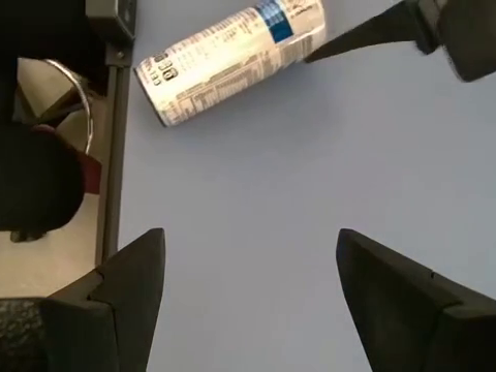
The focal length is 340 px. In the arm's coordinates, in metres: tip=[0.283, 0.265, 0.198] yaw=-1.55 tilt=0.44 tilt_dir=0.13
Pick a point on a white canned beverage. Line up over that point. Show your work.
White canned beverage: at (233, 55)
Going straight down, the gripper lands at: (248, 225)
Offset right in the image ≈ -0.012 m
Offset up in the image ≈ 0.120 m
Image right, in the arm's axes = (cos(yaw), sin(yaw)) = (cos(-1.55), sin(-1.55)) = (0.021, -1.000)
Image up, in the arm's axes = (-sin(yaw), cos(yaw)) = (1.000, 0.021)
Move = offset right * image right + offset up * image up = -0.012 * (0.021, -1.000) + 0.120 * (1.000, 0.021) = (0.120, 0.015) m
Goal = tip + move = (0.283, 0.265) + (0.120, 0.015) = (0.403, 0.280) m
Length of the move = sqrt(0.120^2 + 0.015^2) = 0.121 m
Lined up before moving (within 0.02 m)? 0.121 >= 0.02, so no
